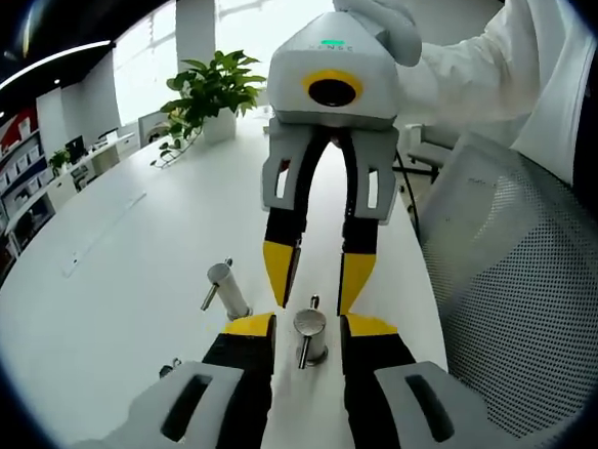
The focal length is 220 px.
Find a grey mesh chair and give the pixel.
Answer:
[516,279]

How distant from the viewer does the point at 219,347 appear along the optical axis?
7.8 centimetres

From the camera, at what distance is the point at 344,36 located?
0.065 m

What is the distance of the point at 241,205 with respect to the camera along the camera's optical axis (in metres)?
0.360

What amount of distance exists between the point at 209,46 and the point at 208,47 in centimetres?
1.9

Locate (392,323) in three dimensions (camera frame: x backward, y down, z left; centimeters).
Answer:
(-17.7, 9.4, -8.8)

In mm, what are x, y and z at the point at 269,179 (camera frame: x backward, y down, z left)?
(-142, -30, 19)

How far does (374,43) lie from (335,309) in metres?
0.208

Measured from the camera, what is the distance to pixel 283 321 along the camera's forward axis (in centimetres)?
19.0

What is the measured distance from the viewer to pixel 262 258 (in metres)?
0.258

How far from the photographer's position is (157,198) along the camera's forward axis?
0.411 m

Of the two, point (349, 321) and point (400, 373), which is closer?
point (400, 373)

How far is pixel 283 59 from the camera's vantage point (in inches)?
2.90

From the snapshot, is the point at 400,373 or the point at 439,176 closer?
the point at 400,373

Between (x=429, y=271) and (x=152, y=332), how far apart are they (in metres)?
0.344

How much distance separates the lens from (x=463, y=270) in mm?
197

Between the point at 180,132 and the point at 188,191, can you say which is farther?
the point at 180,132

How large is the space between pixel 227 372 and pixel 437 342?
0.188 metres
